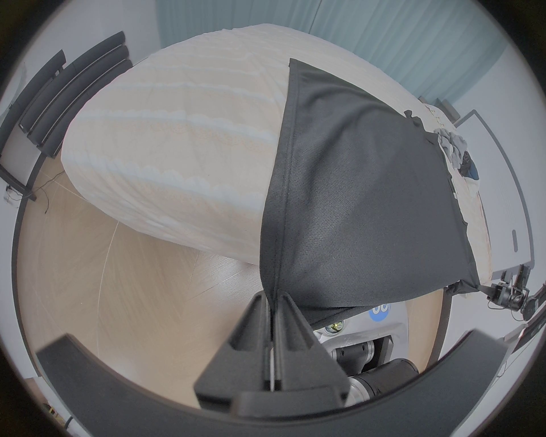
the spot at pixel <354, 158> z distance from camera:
16.2 centimetres
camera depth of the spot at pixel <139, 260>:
42.9 centimetres
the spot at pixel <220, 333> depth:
43.0 centimetres
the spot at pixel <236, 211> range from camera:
14.2 centimetres
